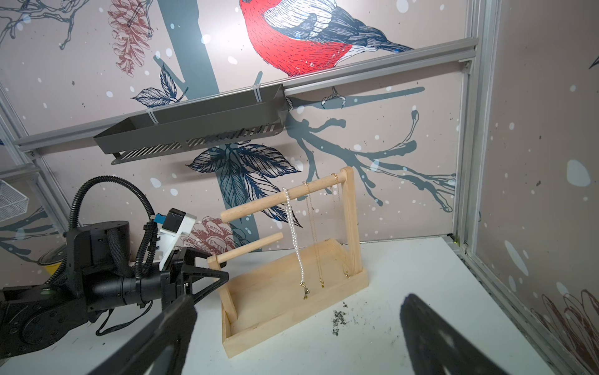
- How much more must the gripper move forward for its fingers to be level with the pale natural-wood jewelry display stand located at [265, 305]? A rough figure will do.
- That'd be 0.24 meters.
- How far does the hand need to go straight ahead to be even with the wooden rod located at [267, 202]? A rough figure will do.
- Around 0.23 meters to go.
- Exercise: find the lateral displacement from the fingertips to the wooden rod located at [267, 202]. A rough figure will do.
- Close to 0.05 meters left.
- Does the end effector have to travel left to line up with the pale natural-wood jewelry display stand? True or false?
- True.
- Compute the up-down displacement of the pale natural-wood jewelry display stand from the gripper's pointing axis in the end effector's frame. A rough figure will do.
- I'd say 0.34 meters down.
